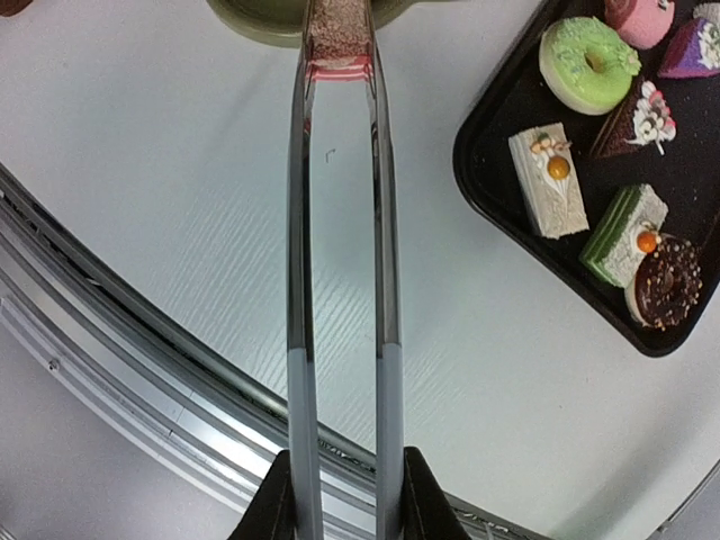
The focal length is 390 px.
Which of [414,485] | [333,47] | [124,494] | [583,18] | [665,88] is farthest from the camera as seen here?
[124,494]

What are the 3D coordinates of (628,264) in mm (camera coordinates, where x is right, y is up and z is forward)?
(176, 4, 203)

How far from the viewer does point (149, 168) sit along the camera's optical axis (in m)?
0.24

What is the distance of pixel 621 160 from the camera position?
8.85 inches

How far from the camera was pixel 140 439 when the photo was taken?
0.879ft

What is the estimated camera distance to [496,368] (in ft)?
0.84

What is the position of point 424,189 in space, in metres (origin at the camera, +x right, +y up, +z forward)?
(0.046, 0.051, 0.238)

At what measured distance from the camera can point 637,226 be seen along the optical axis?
7.72 inches

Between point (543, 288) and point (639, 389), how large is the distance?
0.467 feet

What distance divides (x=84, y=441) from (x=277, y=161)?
1.009 feet

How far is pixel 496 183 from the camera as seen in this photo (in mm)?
233

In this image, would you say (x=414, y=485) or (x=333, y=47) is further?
(x=333, y=47)

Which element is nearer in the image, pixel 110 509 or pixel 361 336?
pixel 361 336

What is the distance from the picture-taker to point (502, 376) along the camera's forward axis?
25.8cm

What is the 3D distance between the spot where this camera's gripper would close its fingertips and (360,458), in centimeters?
20.6

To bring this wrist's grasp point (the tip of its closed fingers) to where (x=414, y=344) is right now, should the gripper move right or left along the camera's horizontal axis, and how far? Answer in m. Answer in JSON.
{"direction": "right", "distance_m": 0.043}

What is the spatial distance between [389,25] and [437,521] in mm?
263

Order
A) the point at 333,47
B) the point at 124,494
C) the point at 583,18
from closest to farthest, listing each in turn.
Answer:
the point at 333,47 < the point at 583,18 < the point at 124,494

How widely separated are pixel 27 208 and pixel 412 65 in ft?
1.10

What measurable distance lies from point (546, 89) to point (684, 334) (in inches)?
8.44

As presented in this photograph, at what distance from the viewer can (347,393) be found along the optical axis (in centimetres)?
26.6

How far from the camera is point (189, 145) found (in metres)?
0.24

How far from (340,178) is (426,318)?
108mm

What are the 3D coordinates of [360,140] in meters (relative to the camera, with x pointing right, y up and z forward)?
(0.005, 0.082, 0.235)

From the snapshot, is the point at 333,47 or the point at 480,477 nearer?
the point at 333,47

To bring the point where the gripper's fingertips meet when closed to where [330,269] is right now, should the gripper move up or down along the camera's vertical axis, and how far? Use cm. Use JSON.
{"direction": "up", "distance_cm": 5.3}

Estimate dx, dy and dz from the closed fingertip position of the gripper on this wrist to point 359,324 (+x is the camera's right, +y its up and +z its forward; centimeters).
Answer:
(0.5, 1.6, 16.3)
